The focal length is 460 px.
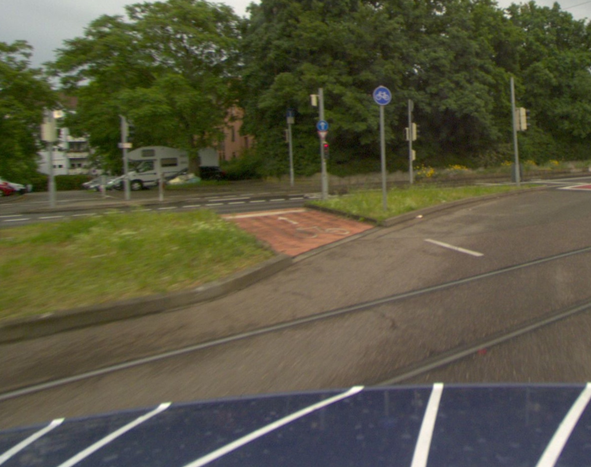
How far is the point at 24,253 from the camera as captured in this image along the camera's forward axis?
28.9 feet

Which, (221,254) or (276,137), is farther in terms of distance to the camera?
(276,137)

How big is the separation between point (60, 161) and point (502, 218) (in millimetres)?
88353

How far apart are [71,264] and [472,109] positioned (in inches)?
816

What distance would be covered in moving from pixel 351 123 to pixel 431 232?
44.2 feet

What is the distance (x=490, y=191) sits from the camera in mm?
13685

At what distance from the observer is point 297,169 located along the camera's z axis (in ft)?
82.2

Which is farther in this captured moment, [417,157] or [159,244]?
[417,157]

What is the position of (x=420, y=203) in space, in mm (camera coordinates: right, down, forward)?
(3289, -711, 11904)

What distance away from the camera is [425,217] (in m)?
10.7

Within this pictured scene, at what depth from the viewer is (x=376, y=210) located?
11.3m

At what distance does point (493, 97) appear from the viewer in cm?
2652

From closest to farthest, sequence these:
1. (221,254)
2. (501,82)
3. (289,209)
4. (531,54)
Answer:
1. (221,254)
2. (289,209)
3. (501,82)
4. (531,54)

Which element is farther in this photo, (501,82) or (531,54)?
(531,54)

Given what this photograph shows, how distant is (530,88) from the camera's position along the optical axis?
92.9 ft

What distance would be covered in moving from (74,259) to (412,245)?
500 centimetres

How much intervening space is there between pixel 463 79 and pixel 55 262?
20821mm

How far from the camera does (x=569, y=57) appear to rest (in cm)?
2913

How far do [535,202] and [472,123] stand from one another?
17.6 metres

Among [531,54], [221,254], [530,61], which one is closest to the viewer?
[221,254]

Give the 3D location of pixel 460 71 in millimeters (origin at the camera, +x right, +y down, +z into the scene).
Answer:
(8664, -8628, 22633)

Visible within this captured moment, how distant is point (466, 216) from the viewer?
974 centimetres

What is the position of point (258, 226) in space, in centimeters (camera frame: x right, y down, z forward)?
(-70, -18, 1111)
